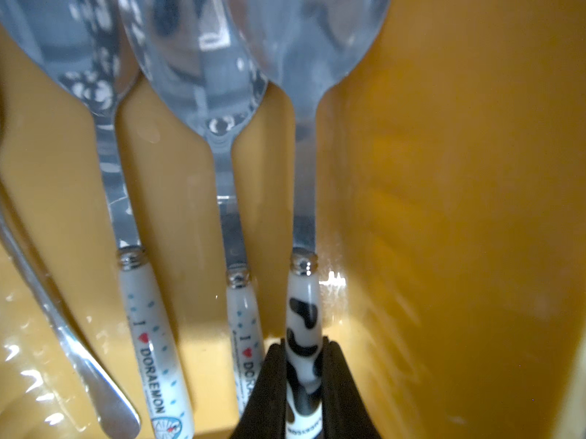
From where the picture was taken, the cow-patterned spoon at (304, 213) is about 0.075 metres away.
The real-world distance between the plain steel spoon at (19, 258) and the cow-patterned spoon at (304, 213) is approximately 0.097 metres.
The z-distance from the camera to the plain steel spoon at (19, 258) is 0.085 metres.
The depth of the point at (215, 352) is 0.104 metres.
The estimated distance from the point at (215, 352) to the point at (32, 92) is 0.101 metres.
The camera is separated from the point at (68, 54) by 0.063 metres.
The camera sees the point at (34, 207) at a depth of 0.080 metres.
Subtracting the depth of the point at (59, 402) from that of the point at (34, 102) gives -0.034 metres.
